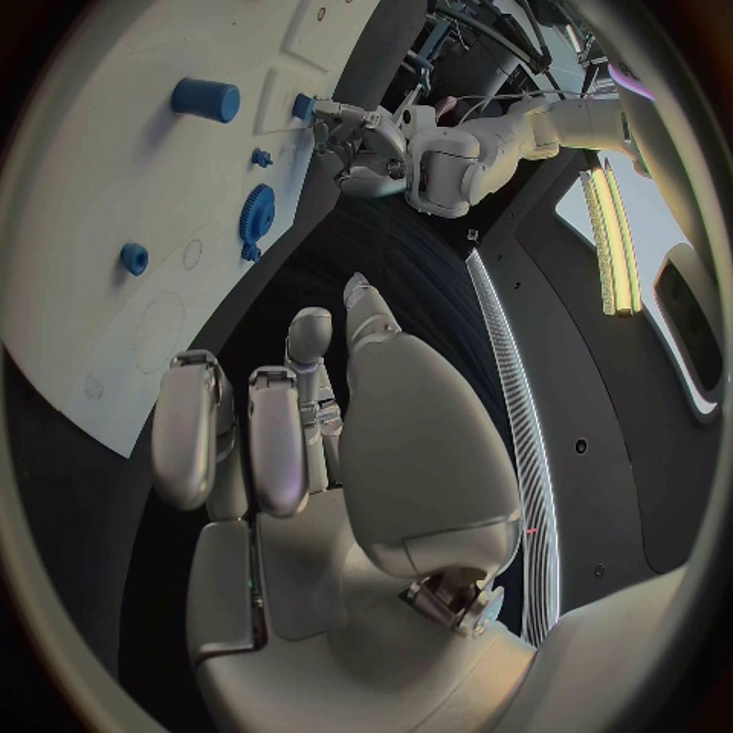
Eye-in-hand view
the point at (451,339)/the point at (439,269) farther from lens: The point at (439,269).
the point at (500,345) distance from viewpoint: 5.4 feet.
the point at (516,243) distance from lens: 6.0 feet.
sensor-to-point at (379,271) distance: 3.8 feet.
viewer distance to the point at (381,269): 3.9 feet.
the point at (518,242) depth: 6.0 feet.
